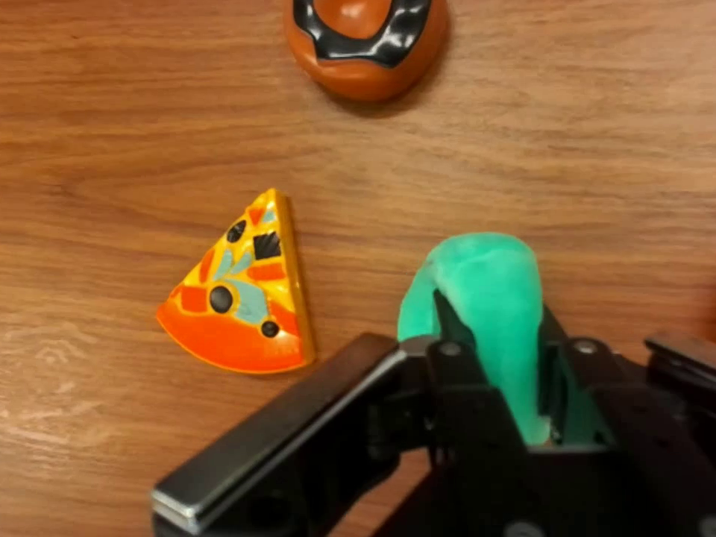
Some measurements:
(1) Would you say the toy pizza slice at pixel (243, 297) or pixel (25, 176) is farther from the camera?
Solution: Pixel (25, 176) sits farther back.
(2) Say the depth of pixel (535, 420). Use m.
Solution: 0.144 m.
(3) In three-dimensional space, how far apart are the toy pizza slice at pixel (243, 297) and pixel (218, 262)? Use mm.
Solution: Around 18 mm.
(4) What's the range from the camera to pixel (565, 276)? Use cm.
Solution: 20.0 cm.
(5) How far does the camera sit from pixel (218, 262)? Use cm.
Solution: Pixel (218, 262) sits about 22.1 cm away.
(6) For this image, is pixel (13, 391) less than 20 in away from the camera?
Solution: Yes
